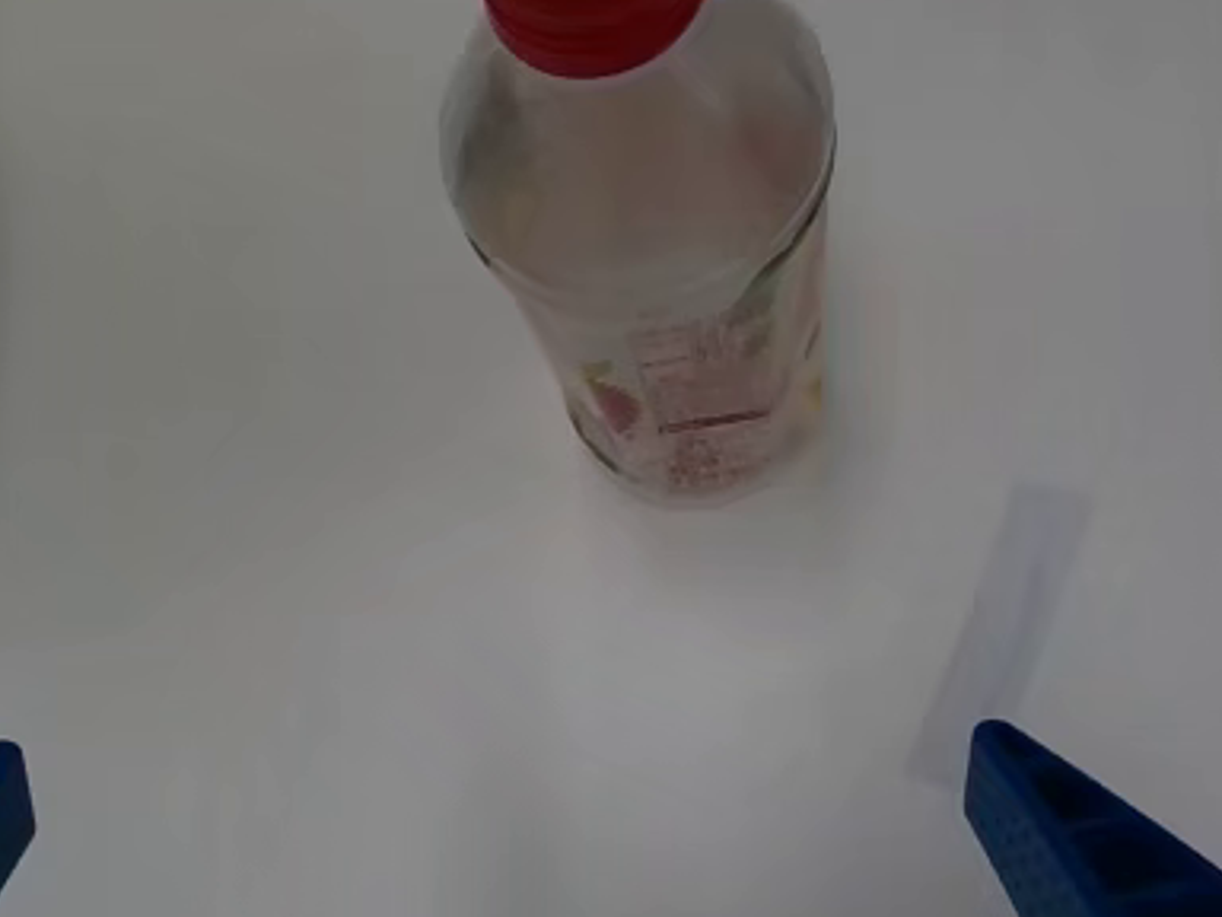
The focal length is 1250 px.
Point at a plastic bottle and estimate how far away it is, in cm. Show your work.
Position in the image: (657, 167)
Endpoints: (443, 143), (832, 143)
Span in the image = 832 - 443 = 389 px
Real span ≈ 6.4 cm
Depth = focal length · real span / span in the image = 1250 · 6.4 / 389 = 20.6 cm
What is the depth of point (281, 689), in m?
0.354
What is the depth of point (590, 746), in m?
0.332
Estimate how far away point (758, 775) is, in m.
0.322
